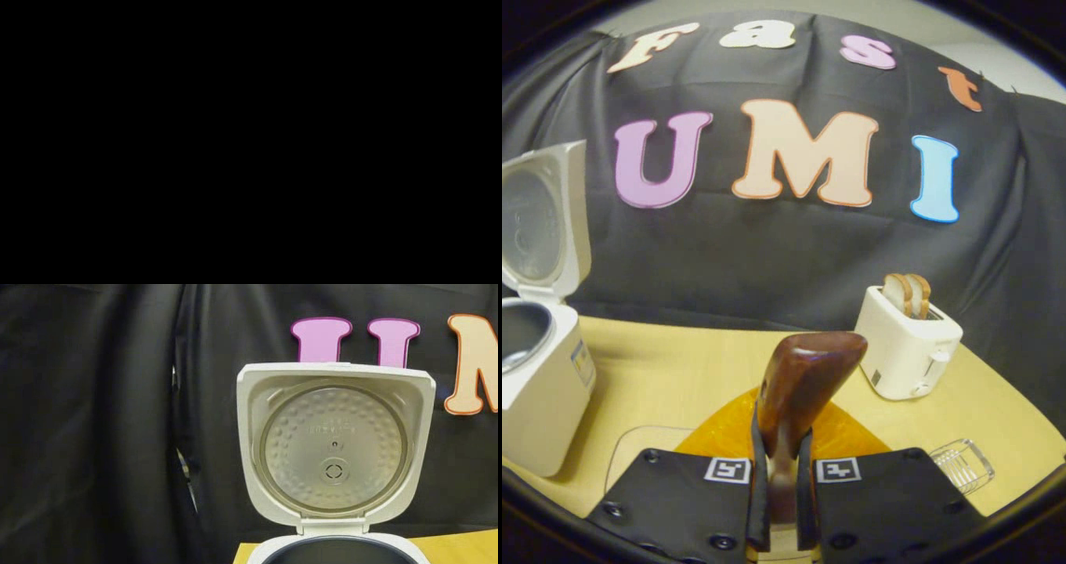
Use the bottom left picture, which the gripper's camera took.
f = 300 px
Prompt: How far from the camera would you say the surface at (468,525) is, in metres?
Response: about 0.606 metres

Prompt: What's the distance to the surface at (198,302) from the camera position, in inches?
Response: about 26.7 inches

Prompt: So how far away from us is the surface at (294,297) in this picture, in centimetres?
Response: about 68.3 centimetres

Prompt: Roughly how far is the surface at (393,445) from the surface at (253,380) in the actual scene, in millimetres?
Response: about 185 millimetres

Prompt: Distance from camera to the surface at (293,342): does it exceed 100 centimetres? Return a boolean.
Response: false

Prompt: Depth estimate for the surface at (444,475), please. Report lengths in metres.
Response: about 0.615 metres

